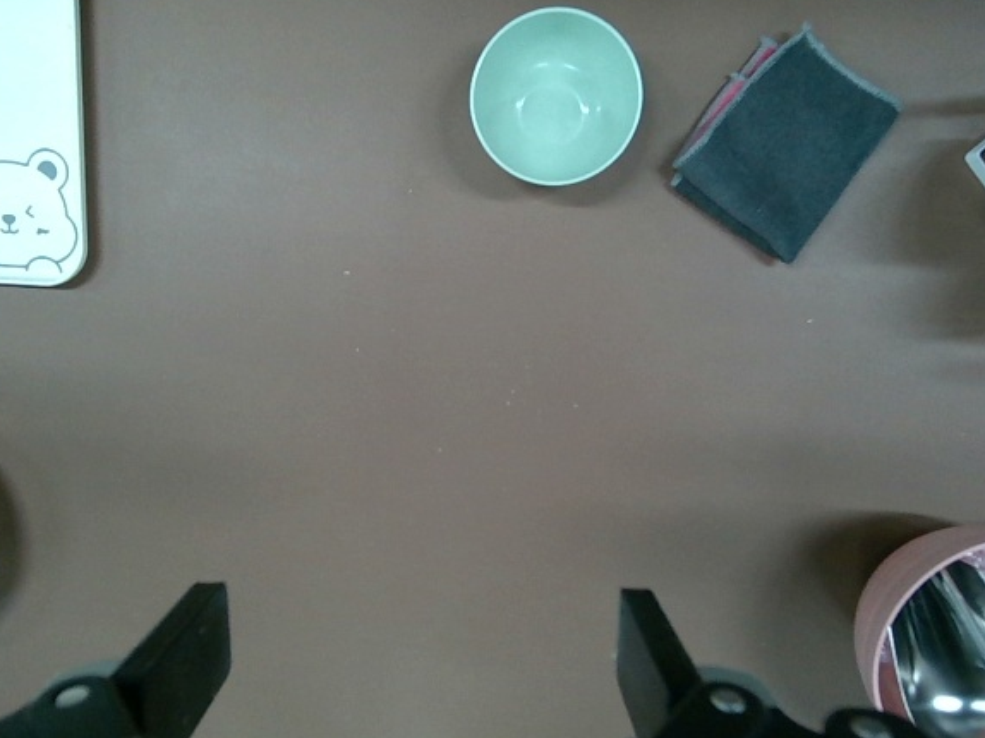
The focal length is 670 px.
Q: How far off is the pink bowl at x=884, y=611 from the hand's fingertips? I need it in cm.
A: About 44.1 centimetres.
